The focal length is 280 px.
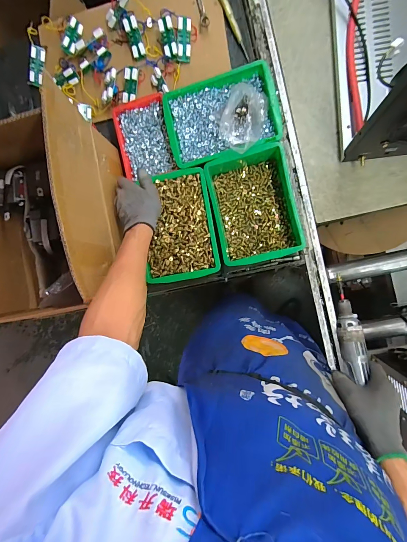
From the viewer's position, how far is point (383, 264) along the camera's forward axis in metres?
0.663

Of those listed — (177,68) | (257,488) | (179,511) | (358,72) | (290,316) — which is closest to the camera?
(179,511)

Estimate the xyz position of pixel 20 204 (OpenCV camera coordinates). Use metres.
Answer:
(-0.442, -0.161, 0.674)

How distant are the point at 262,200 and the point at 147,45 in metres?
0.495

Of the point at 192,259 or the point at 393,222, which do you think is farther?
the point at 393,222

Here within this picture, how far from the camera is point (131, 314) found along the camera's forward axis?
396 millimetres

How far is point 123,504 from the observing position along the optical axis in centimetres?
18.1

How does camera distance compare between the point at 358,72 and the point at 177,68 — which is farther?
the point at 177,68

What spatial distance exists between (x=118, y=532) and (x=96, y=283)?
0.345m

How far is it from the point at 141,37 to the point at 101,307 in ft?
2.352

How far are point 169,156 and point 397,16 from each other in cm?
60.1

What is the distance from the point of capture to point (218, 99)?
0.646m

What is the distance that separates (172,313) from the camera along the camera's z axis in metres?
1.517

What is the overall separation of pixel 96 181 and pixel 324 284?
55.9cm

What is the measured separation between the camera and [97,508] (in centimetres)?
16.4

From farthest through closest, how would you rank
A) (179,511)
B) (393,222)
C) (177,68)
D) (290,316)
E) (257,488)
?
(290,316), (393,222), (177,68), (257,488), (179,511)

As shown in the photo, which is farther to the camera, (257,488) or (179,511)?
(257,488)

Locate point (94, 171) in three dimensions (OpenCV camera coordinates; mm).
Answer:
(-222, -201, 567)

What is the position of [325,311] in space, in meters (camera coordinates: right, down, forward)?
(0.290, 0.097, 0.666)

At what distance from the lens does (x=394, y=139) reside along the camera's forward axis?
54.0 centimetres

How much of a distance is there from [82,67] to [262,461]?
0.918 m

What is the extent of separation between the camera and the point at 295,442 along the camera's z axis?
263 mm

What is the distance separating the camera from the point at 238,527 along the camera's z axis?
0.172 metres
